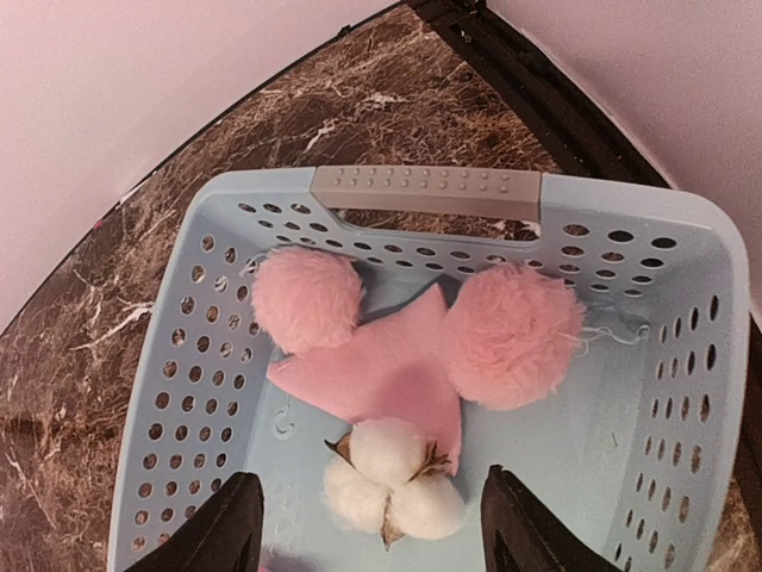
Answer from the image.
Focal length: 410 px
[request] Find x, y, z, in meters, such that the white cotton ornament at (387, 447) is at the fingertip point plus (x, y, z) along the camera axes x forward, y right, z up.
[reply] (0.069, 0.007, -0.016)
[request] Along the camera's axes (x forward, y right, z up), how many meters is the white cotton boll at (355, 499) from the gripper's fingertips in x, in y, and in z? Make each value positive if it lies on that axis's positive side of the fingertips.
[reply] (0.074, -0.007, -0.044)
